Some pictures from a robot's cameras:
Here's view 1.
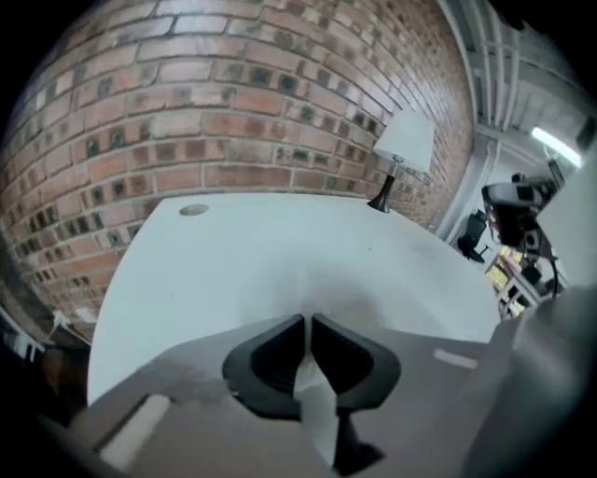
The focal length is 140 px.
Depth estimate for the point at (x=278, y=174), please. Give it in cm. Around 36.8 cm.
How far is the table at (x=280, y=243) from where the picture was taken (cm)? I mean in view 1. Around 19.8 cm.
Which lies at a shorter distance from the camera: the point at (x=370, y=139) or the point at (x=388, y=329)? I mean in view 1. The point at (x=388, y=329).
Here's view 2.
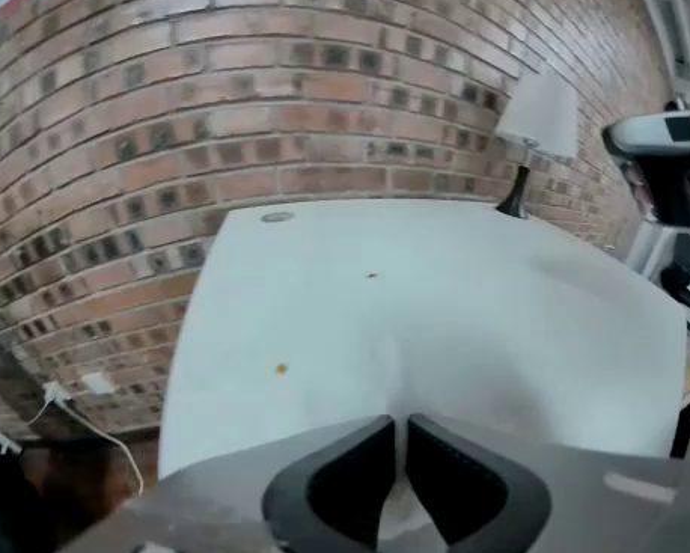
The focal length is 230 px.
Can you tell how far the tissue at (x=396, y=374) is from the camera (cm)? Around 12.9 cm.
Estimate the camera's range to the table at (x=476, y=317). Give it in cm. Around 17.0 cm.
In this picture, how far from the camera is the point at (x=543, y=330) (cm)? Around 14.9 cm.
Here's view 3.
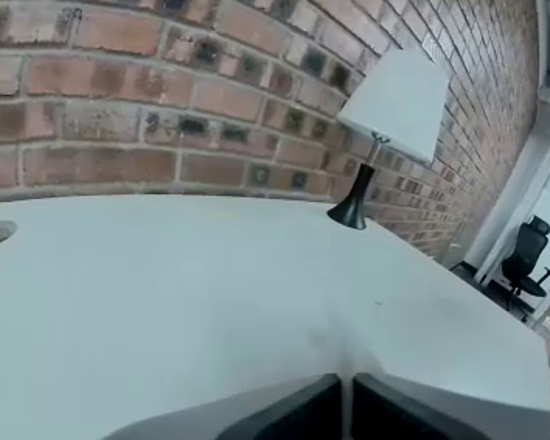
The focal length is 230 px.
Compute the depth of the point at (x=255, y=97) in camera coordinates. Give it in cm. Around 40.9 cm.
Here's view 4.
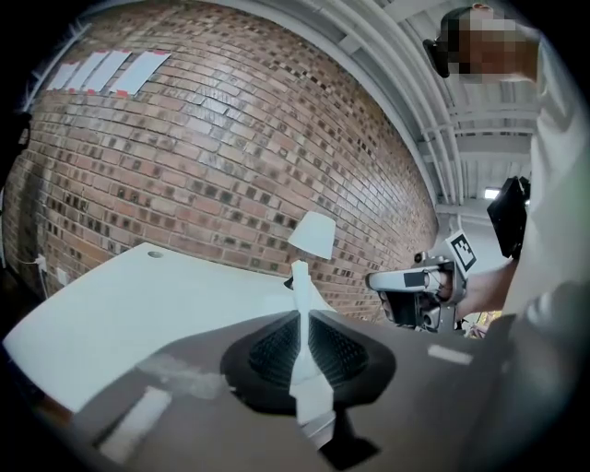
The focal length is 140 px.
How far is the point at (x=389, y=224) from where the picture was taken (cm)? Around 116.2 cm.
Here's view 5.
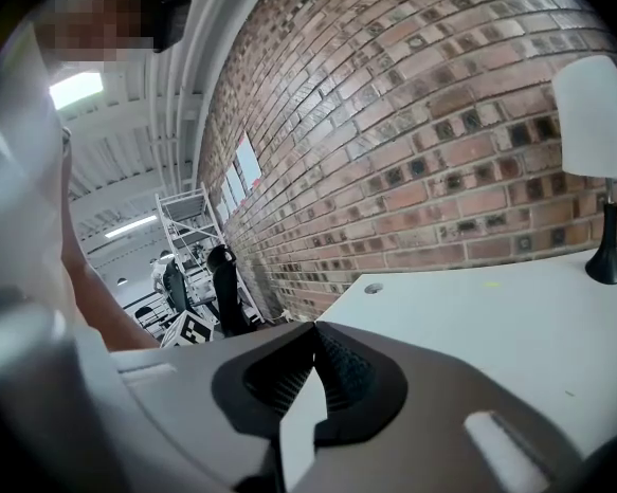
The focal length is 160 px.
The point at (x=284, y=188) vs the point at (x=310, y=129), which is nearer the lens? The point at (x=310, y=129).
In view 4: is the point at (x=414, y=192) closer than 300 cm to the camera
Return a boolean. True
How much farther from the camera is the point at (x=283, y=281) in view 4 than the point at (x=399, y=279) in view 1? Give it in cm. 50.0 cm.
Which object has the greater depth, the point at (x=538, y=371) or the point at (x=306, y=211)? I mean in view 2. The point at (x=306, y=211).
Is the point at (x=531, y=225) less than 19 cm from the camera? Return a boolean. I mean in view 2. False
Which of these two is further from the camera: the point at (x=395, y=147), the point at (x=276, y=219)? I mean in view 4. The point at (x=395, y=147).
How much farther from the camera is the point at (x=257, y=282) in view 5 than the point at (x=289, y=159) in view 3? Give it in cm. 109.5 cm.
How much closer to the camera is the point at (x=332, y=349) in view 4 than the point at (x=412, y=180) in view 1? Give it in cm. 66.0 cm.
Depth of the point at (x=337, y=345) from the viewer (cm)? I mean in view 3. Around 18.7 cm.
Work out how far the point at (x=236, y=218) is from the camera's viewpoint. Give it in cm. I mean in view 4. Around 57.8 cm.
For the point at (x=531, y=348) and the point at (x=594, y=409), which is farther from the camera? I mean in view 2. The point at (x=531, y=348).
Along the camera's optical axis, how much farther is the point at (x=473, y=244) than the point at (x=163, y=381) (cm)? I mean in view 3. Around 234.3 cm.
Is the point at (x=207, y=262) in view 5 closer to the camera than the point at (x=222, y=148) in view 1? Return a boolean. False
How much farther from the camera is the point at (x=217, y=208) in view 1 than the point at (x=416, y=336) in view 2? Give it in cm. 9.4 cm.
